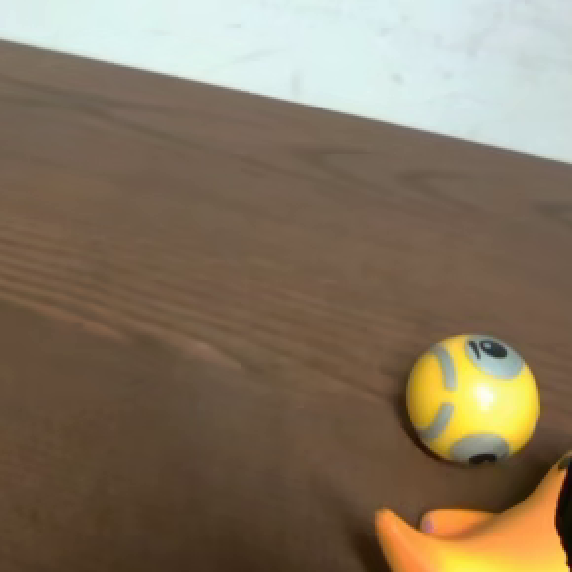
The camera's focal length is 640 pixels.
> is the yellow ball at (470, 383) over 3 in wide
No
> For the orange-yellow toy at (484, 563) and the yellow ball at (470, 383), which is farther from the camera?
yellow ball
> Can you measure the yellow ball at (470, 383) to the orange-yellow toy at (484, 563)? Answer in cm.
8.6
